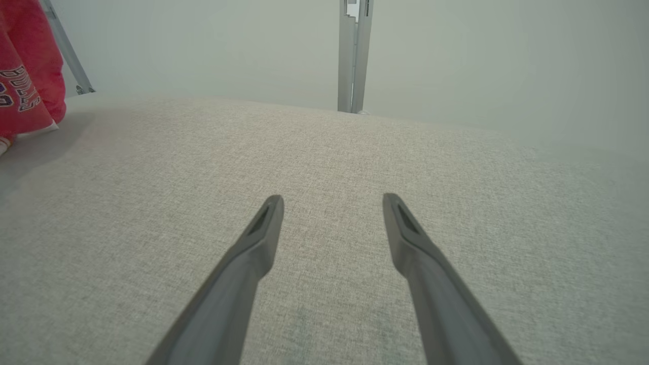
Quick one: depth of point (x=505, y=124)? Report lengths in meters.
0.597 m
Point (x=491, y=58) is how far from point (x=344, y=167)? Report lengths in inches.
19.7 in
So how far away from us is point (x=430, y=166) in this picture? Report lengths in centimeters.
25.6 cm
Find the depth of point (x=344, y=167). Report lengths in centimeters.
24.9 cm
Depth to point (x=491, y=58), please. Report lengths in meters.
0.522 m
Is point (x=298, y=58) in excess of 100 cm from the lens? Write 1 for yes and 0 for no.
0
